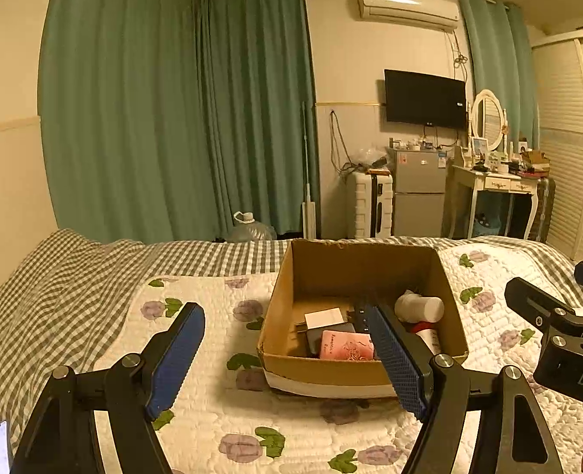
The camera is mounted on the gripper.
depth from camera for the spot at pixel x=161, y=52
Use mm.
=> 1255 mm
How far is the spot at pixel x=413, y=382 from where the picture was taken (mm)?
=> 70 mm
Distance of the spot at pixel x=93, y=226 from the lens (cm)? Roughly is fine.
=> 94 cm
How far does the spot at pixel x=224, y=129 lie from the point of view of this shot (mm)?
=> 2083 mm
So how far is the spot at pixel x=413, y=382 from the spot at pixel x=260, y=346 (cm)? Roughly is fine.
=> 19 cm
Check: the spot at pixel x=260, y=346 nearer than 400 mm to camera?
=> yes
